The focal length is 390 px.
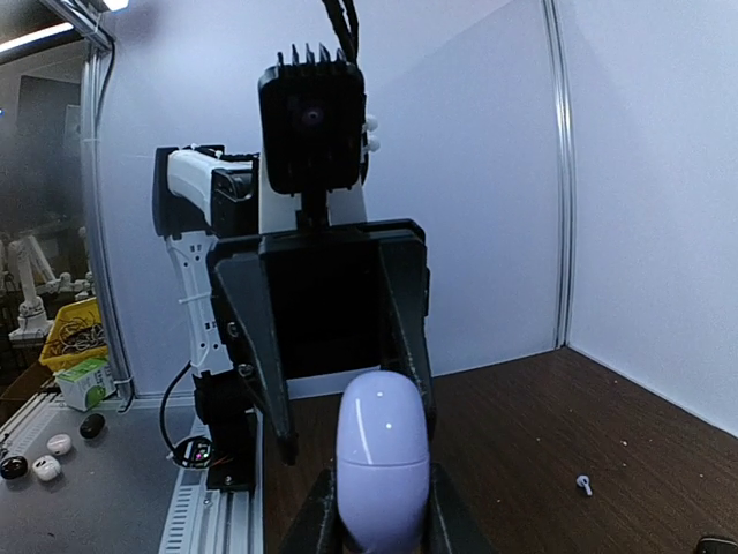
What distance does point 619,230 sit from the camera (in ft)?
2.311

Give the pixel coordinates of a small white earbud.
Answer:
[585,485]

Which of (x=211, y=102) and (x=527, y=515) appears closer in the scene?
(x=527, y=515)

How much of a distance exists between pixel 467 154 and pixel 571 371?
506 millimetres

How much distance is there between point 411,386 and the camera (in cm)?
8.5

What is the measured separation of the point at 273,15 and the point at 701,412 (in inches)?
42.58

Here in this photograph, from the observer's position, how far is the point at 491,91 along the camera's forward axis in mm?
760

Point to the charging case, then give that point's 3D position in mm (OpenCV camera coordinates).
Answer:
[383,455], at (2, 34, 69)

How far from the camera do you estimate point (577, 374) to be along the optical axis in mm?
719

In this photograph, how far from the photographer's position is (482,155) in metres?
0.781

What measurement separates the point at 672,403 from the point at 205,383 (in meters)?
0.783

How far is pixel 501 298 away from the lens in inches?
33.68

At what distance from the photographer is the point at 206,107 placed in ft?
2.076

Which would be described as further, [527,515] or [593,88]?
[593,88]

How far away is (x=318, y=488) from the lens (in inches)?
3.20

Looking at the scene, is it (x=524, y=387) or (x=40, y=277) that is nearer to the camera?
(x=524, y=387)

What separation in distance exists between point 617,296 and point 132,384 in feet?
3.397

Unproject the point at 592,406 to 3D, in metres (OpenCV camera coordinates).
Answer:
(0.387, 0.235, 0.595)

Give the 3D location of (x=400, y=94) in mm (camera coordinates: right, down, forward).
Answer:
(51, -354, 712)
